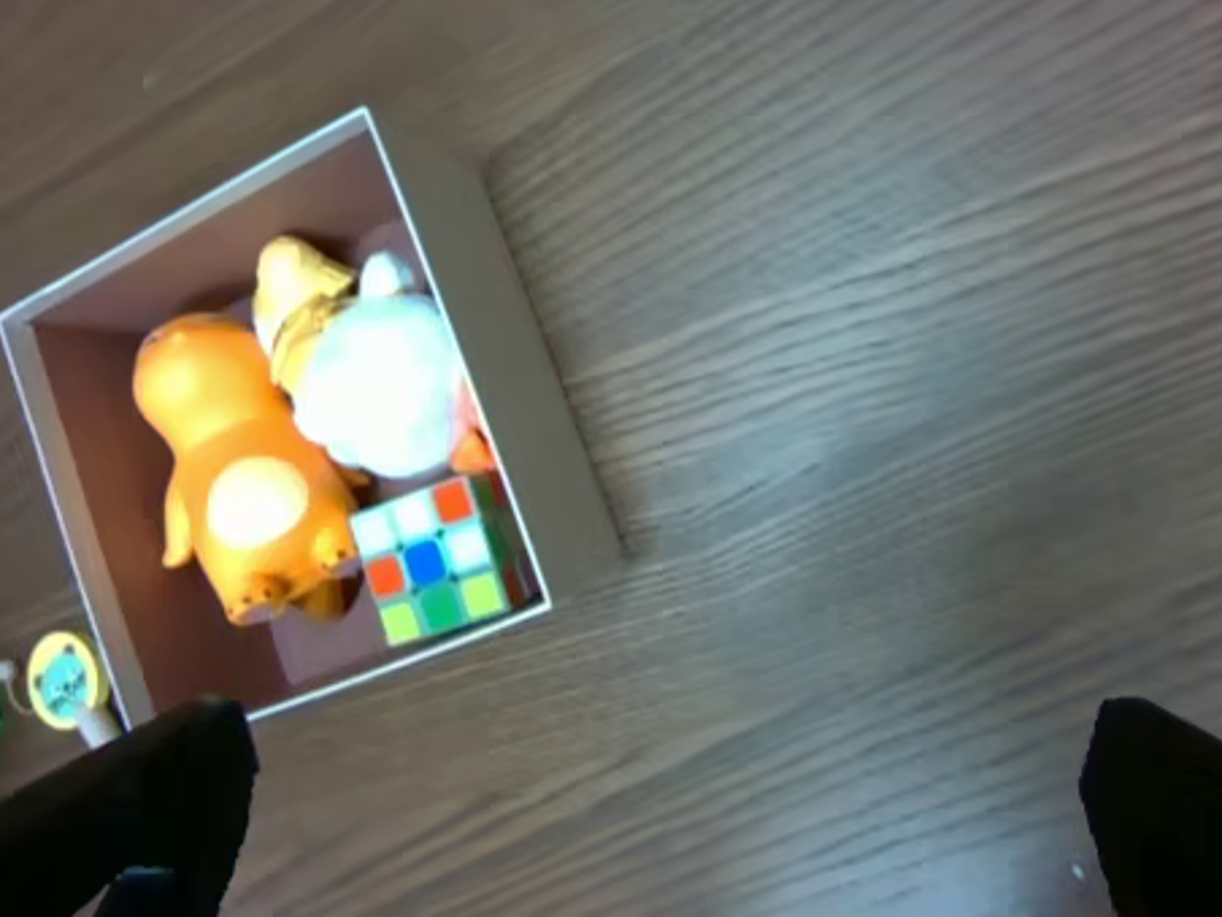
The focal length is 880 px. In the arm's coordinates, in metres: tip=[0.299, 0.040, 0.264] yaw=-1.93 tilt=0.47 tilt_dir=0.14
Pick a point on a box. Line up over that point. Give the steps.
Box: pixel (366, 190)
Where the gripper would land: (817, 500)
Error right in the image ~ -0.189 m
Error up in the image ~ 0.131 m
Image right, in the arm's axes = (cos(yaw), sin(yaw)) = (cos(-1.93), sin(-1.93)) = (-0.352, -0.936)
Image up, in the arm's axes = (-sin(yaw), cos(yaw)) = (0.936, -0.352)
Move = error right * image right + error up * image up = -0.189 * (-0.352, -0.936) + 0.131 * (0.936, -0.352) = (0.189, 0.131) m
New position = tip + move = (0.299, 0.040) + (0.189, 0.131) = (0.488, 0.171) m
Length of the move = sqrt(0.189**2 + 0.131**2) = 0.230 m
Lined up before the move (within 0.02 m)? 0.230 >= 0.02, so no
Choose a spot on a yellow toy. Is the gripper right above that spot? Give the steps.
Yellow toy: pixel (258, 499)
Where the gripper would land: (817, 500)
Error right in the image ~ -0.224 m
Error up in the image ~ 0.000 m
Image right, in the arm's axes = (cos(yaw), sin(yaw)) = (cos(-1.93), sin(-1.93)) = (-0.352, -0.936)
Image up, in the arm's axes = (-sin(yaw), cos(yaw)) = (0.936, -0.352)
Move = error right * image right + error up * image up = -0.224 * (-0.352, -0.936) + 0.000 * (0.936, -0.352) = (0.079, 0.210) m
New position = tip + move = (0.299, 0.040) + (0.079, 0.210) = (0.378, 0.250) m
Length of the move = sqrt(0.079**2 + 0.210**2) = 0.224 m
Lined up (within 0.02 m)? 0.224 >= 0.02, so no
